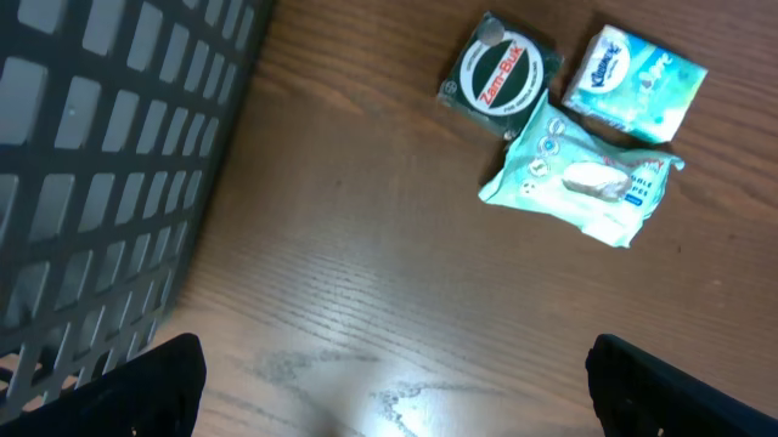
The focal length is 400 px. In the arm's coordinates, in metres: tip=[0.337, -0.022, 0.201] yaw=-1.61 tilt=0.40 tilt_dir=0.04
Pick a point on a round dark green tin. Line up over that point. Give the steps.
Round dark green tin: pixel (501, 74)
Going straight down, the gripper lands at: (400, 246)
Offset right in the image ≈ 0.067 m
Offset up in the image ≈ 0.122 m
Image right, in the arm's axes = (cos(yaw), sin(yaw)) = (cos(-1.61), sin(-1.61)) = (-0.039, -0.999)
Image up, in the arm's axes = (-sin(yaw), cos(yaw)) = (0.999, -0.039)
Move = offset right × image right + offset up × image up = 0.067 × (-0.039, -0.999) + 0.122 × (0.999, -0.039) = (0.119, -0.072) m
New position = tip + move = (0.337, -0.022) + (0.119, -0.072) = (0.456, -0.094) m
Length of the move = √(0.119² + (-0.072)²) = 0.139 m
Lined up before the move (within 0.02 m)? 0.139 ≥ 0.02, so no
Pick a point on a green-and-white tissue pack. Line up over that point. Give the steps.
Green-and-white tissue pack: pixel (633, 79)
Going straight down, the gripper lands at: (400, 246)
Offset right in the image ≈ 0.153 m
Offset up in the image ≈ 0.118 m
Image right, in the arm's axes = (cos(yaw), sin(yaw)) = (cos(-1.61), sin(-1.61)) = (-0.039, -0.999)
Image up, in the arm's axes = (-sin(yaw), cos(yaw)) = (0.999, -0.039)
Move = offset right × image right + offset up × image up = 0.153 × (-0.039, -0.999) + 0.118 × (0.999, -0.039) = (0.112, -0.157) m
New position = tip + move = (0.337, -0.022) + (0.112, -0.157) = (0.449, -0.179) m
Length of the move = √(0.112² + (-0.157)²) = 0.193 m
Lined up before the move (within 0.02 m)? 0.193 ≥ 0.02, so no
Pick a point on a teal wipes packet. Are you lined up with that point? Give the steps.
Teal wipes packet: pixel (584, 182)
Going straight down, the gripper lands at: (400, 246)
Offset right in the image ≈ 0.127 m
Offset up in the image ≈ 0.050 m
Image right, in the arm's axes = (cos(yaw), sin(yaw)) = (cos(-1.61), sin(-1.61)) = (-0.039, -0.999)
Image up, in the arm's axes = (-sin(yaw), cos(yaw)) = (0.999, -0.039)
Move = offset right × image right + offset up × image up = 0.127 × (-0.039, -0.999) + 0.050 × (0.999, -0.039) = (0.045, -0.129) m
New position = tip + move = (0.337, -0.022) + (0.045, -0.129) = (0.382, -0.151) m
Length of the move = √(0.045² + (-0.129)²) = 0.137 m
Lined up (within 0.02 m)? 0.137 ≥ 0.02, so no
